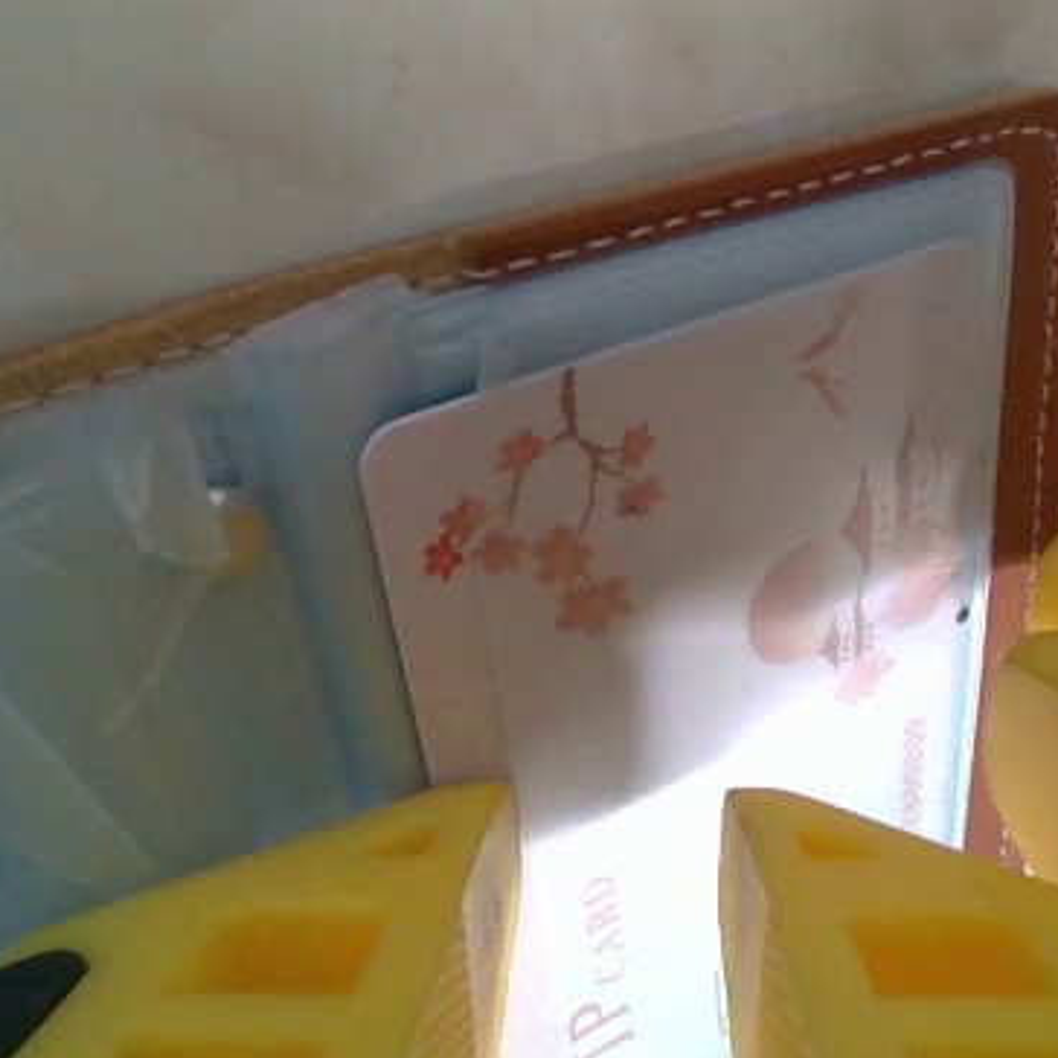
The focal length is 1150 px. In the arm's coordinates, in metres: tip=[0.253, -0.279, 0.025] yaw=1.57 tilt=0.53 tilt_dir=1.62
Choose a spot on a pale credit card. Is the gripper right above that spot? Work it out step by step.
Pale credit card: at (713, 562)
Where the gripper would land: (591, 809)
Error right in the picture ≈ 0.012 m
Error up in the picture ≈ 0.021 m
Picture right, in the arm's axes = (cos(yaw), sin(yaw)) = (cos(1.57), sin(1.57)) = (0.001, 1.000)
Picture up, in the arm's axes = (-sin(yaw), cos(yaw)) = (-1.000, 0.001)
Move = error right × picture right + error up × picture up = 0.012 × (0.001, 1.000) + 0.021 × (-1.000, 0.001) = (-0.021, 0.012) m
Goal = tip + move = (0.253, -0.279) + (-0.021, 0.012) = (0.232, -0.267) m
Length of the move = √((-0.021)² + 0.012²) = 0.024 m
Lined up (within 0.02 m)? 0.024 ≥ 0.02, so no
